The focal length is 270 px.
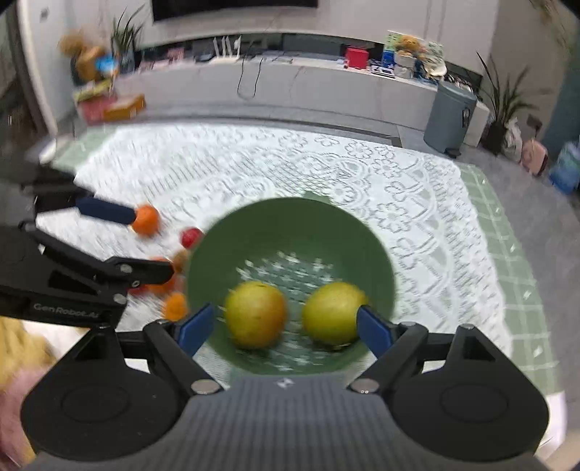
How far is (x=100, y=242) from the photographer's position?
368 mm

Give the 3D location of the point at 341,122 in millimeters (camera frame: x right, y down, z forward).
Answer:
(344, -747, 1531)

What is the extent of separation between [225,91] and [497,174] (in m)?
1.873

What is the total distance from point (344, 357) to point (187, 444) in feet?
0.724

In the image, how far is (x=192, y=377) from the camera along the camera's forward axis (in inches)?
2.37

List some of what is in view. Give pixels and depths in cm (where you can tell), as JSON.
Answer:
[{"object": "bowl", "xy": [290, 217], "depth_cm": 31.7}, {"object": "tomato", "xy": [191, 237]}, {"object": "mandarins", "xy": [146, 219], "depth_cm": 35.5}, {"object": "pale green checked cover", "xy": [508, 253], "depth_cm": 35.9}]

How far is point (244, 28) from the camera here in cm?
144.3

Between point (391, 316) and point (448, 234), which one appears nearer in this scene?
point (391, 316)

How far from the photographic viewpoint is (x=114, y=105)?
5.445ft

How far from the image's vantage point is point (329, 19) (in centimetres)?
130.7

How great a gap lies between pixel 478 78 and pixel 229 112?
1.797m

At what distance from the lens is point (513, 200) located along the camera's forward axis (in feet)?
3.699

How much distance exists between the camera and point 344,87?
1.453 metres

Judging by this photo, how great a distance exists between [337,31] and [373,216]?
5.495 feet

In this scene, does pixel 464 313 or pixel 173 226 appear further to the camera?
pixel 173 226

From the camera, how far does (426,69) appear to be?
1320 mm

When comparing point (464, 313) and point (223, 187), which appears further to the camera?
point (223, 187)

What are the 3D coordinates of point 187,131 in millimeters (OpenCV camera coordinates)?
(-240, -275, 593)
